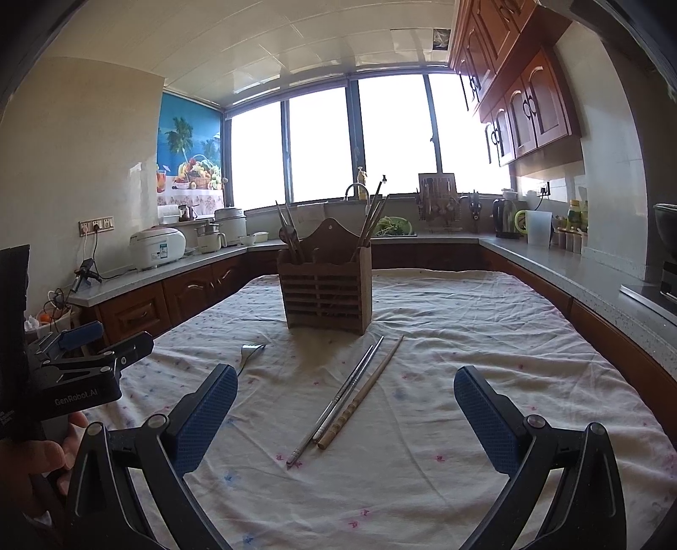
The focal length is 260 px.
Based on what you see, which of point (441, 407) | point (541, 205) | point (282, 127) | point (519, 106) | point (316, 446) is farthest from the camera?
point (282, 127)

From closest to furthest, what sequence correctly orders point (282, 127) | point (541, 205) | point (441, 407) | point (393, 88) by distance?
point (441, 407) < point (541, 205) < point (393, 88) < point (282, 127)

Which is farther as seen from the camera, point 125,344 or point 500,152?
point 500,152

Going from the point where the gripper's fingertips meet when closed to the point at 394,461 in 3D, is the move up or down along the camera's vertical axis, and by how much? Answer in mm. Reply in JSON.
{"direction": "down", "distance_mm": 100}

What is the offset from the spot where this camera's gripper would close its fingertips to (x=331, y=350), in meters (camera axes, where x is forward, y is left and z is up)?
(0.235, 0.019, -0.049)

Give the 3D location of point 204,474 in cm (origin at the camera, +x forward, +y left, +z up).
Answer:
(15.3, 11.7, -15.4)

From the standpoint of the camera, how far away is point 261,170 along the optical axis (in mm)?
2210

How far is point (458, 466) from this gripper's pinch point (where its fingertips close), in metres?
0.136

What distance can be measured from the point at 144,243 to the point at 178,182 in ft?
3.048

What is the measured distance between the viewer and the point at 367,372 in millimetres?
305

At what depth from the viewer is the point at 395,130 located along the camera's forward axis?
1.833 meters

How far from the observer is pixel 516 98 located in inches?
33.34

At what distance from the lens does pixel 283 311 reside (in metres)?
0.535

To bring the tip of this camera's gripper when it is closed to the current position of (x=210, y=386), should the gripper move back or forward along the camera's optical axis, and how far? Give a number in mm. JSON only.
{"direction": "back", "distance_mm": 42}

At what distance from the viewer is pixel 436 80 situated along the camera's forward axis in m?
1.588

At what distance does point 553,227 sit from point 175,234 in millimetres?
2030

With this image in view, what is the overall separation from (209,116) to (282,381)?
2.678m

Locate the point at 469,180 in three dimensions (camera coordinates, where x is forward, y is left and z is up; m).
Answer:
(1.778, -1.006, 0.882)

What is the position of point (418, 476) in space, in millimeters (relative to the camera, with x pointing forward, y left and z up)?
(155, -56, -141)

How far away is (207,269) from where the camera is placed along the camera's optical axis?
4.196 feet

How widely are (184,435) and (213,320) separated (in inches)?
19.68

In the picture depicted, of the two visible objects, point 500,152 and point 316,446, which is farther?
point 500,152

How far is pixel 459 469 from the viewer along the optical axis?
0.152m

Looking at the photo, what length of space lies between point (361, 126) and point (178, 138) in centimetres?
156.1

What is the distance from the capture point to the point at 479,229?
61.70 inches

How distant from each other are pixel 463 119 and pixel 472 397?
2.327 meters

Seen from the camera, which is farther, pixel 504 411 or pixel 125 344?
pixel 125 344
